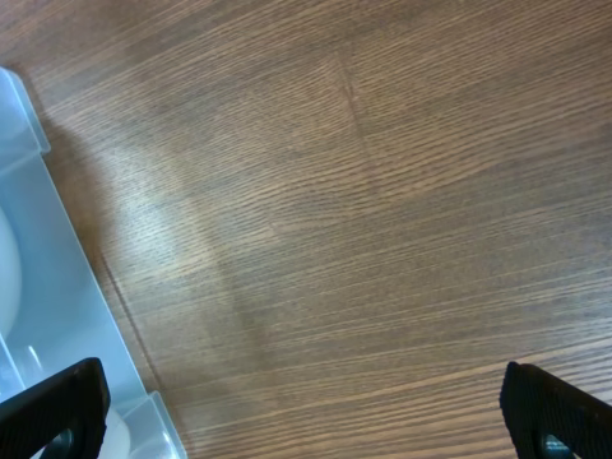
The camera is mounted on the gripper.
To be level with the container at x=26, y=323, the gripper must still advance 13.1 centimeters.
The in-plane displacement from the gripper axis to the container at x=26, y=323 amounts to 17.8 centimeters left and 8.6 centimeters down.
